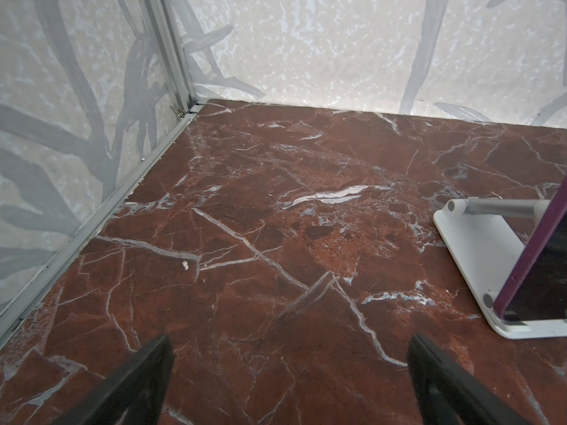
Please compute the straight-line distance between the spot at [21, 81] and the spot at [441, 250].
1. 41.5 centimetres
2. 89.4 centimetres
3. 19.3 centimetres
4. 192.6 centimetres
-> 1.
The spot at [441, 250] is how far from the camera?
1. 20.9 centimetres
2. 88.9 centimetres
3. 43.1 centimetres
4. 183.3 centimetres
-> 1.
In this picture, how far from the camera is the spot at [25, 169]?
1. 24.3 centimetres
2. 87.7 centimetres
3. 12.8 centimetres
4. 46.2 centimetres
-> 1.
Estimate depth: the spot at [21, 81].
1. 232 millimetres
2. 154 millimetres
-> 1.
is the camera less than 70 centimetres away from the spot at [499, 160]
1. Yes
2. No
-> 1.
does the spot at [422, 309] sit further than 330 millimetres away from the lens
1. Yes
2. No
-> 2.
